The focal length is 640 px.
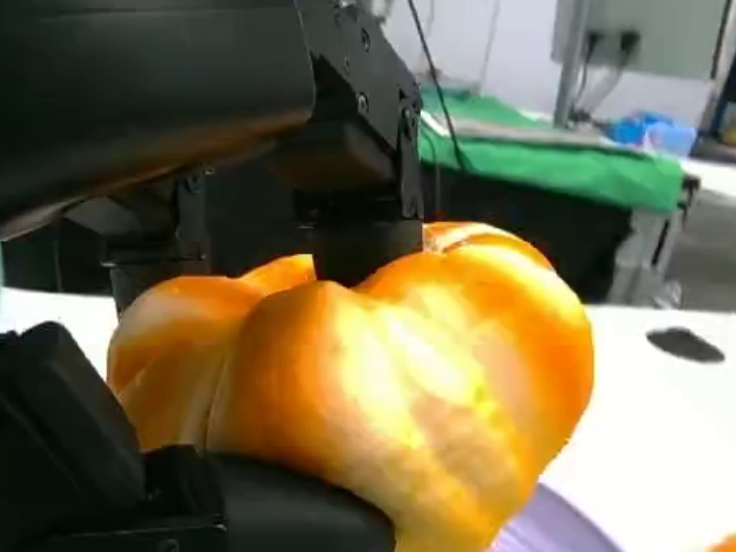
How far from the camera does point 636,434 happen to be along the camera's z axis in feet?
1.236

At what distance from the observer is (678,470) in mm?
344

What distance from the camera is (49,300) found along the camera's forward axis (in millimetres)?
424

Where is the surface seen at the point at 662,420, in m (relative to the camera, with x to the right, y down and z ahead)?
(0.180, 0.089, 0.398)

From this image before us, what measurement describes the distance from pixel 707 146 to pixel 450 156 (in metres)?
1.089

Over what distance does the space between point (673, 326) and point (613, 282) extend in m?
0.373

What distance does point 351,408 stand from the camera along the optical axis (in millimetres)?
97

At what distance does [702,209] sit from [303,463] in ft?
3.290

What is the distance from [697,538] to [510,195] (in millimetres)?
627

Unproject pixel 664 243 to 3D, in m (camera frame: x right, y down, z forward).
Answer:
(0.419, -0.046, 0.934)

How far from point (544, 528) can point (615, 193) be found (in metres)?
0.704

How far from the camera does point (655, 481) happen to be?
0.330m

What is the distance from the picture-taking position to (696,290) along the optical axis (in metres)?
2.711

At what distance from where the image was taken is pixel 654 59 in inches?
52.53

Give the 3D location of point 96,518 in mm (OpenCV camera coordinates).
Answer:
(-33, 30, 74)

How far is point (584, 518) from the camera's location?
0.820 ft

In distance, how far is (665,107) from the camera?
2244 mm
